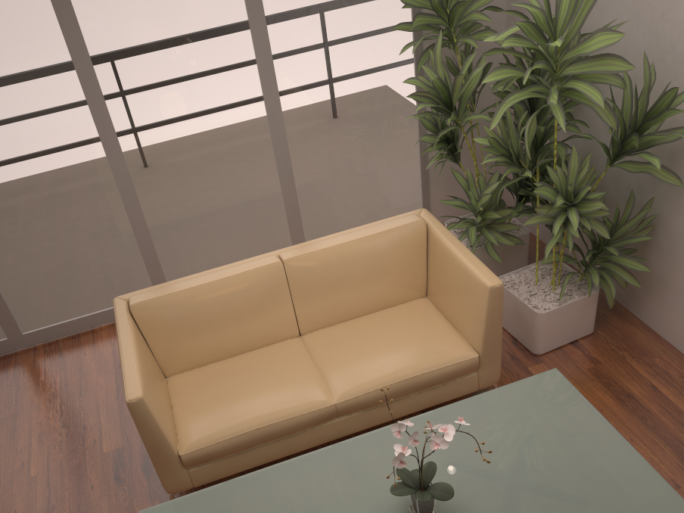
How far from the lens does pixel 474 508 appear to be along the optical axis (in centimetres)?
236

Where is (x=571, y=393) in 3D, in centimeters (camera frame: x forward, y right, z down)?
(279, 96, 57)

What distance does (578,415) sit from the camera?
8.80 feet

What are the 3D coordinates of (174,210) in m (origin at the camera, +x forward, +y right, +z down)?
(4.39, -1.10, -0.30)

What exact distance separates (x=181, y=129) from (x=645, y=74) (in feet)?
8.41

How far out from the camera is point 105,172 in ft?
13.5

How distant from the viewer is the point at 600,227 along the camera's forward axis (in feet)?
11.1

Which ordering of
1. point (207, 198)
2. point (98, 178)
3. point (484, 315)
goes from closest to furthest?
point (484, 315) < point (98, 178) < point (207, 198)

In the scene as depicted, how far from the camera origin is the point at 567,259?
12.4ft

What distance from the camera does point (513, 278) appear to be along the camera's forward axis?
4.00 meters

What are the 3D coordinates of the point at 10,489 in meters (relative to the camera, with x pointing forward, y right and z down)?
(3.41, -1.77, 1.24)

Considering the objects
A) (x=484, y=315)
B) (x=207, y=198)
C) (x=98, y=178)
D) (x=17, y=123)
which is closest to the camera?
(x=484, y=315)

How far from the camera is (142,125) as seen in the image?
408cm

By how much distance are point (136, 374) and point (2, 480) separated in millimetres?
1331

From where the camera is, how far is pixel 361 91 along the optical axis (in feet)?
14.6

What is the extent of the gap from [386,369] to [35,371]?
246 cm

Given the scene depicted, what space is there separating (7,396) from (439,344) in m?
2.74

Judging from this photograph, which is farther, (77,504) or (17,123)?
(17,123)

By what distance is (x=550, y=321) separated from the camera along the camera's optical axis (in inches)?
146

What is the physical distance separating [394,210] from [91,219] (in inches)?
82.9

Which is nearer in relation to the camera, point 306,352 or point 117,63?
point 306,352

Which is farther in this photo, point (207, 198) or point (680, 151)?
point (207, 198)

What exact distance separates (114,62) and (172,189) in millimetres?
827
